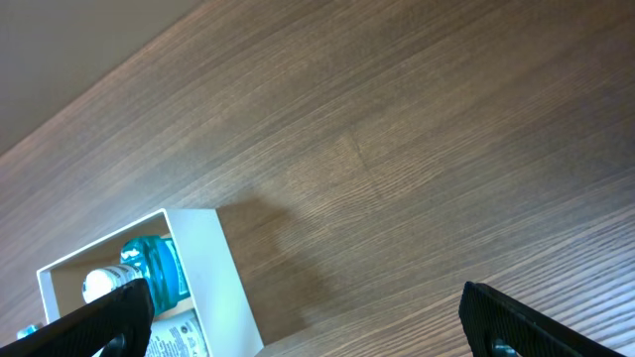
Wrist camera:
So is the teal mouthwash bottle located at (151,263) left of the fingers, or right of them? Format: JSON
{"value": "left"}

Ignoring left-right and up-down, how far ahead of the fingers along the approach axis is the teal mouthwash bottle located at (151,263)? I need it in mm. No need to be exact. Format: JSON
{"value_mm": 167}

